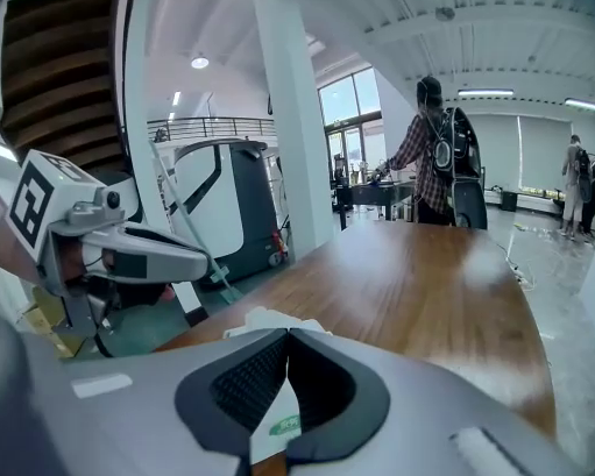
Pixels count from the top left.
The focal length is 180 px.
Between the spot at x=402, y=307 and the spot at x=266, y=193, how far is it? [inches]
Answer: They're about 47.5 inches apart.
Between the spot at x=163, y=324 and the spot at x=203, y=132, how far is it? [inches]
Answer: They're about 261.6 inches apart.
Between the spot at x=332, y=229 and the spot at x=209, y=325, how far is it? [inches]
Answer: They're about 41.2 inches apart.
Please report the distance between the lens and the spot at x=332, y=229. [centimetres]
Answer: That's 123.5 centimetres.
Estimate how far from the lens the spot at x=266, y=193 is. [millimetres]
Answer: The camera is 1314 millimetres from the spot at x=266, y=193.
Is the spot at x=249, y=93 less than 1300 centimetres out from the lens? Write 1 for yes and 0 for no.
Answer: 1
